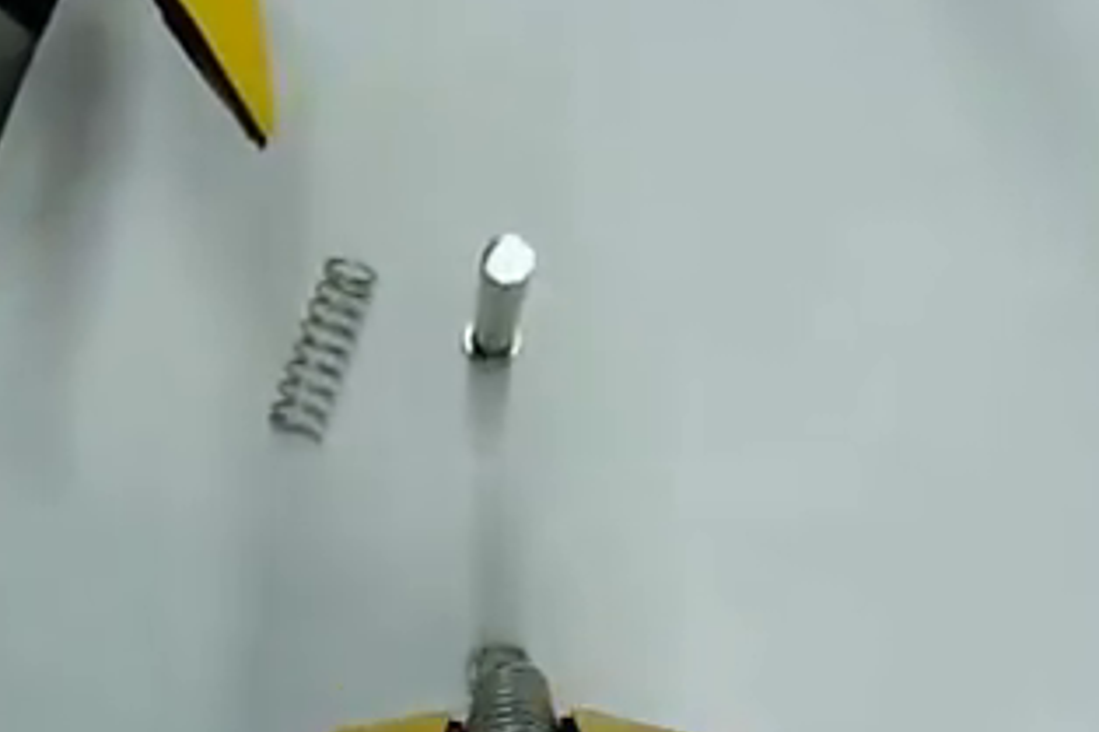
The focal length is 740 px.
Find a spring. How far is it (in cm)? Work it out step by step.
Position in the image: (341, 295)
Endpoints: (293, 433), (354, 261)
Span in the image = sqrt((354 - 293)^2 + (433 - 261)^2) = 182 px
Real span: about 5.5 cm
Distance from the camera = focal length * real span / span in the image = 740 * 5.5 / 182 = 22.4 cm
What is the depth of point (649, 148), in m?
0.237
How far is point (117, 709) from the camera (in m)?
0.181
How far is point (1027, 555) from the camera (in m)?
0.206
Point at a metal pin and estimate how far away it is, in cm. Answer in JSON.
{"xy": [505, 267], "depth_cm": 15.8}
